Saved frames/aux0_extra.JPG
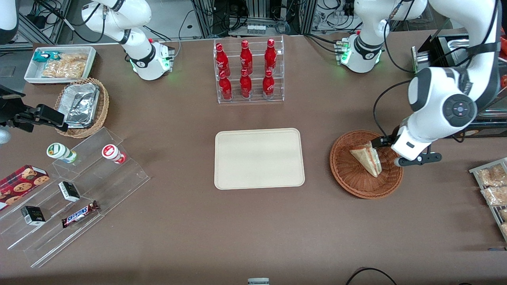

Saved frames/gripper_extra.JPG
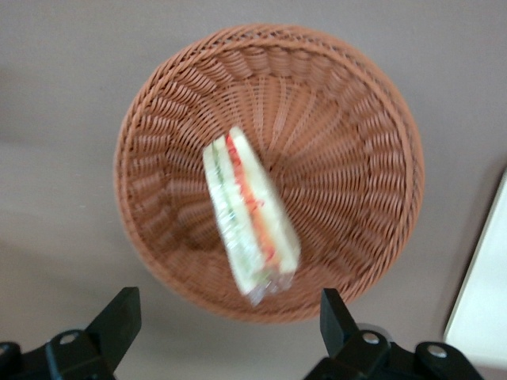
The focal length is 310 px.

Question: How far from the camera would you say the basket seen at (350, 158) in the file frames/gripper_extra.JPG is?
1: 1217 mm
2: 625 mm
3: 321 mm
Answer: 3

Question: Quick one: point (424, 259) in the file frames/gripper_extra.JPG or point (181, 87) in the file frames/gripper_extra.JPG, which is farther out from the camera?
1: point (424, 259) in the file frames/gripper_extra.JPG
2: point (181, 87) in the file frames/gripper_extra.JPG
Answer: 1

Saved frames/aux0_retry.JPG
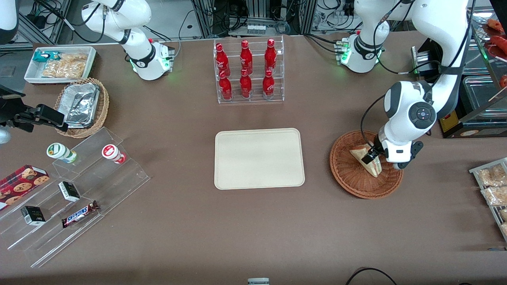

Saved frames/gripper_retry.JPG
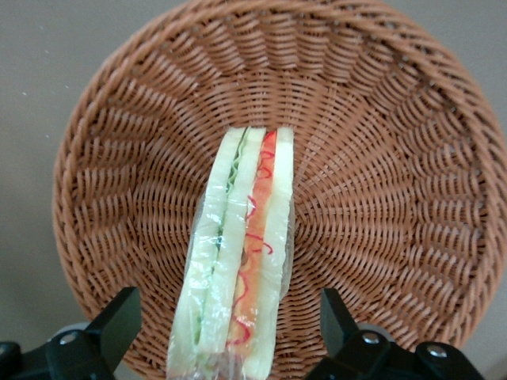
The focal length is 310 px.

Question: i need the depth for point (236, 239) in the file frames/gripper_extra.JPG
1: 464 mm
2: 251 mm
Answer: 2

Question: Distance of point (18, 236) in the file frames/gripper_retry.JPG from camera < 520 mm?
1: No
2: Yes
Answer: 2

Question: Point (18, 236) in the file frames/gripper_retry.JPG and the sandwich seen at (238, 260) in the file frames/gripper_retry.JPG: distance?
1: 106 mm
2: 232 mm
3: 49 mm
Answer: 2

